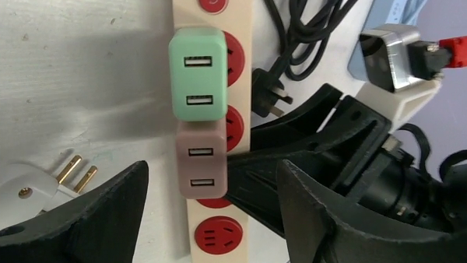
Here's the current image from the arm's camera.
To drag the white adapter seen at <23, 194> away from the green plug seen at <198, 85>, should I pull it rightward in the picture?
no

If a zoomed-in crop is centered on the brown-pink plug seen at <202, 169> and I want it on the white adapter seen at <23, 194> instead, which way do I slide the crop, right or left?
left

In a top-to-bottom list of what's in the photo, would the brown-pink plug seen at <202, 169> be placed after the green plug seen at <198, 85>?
yes

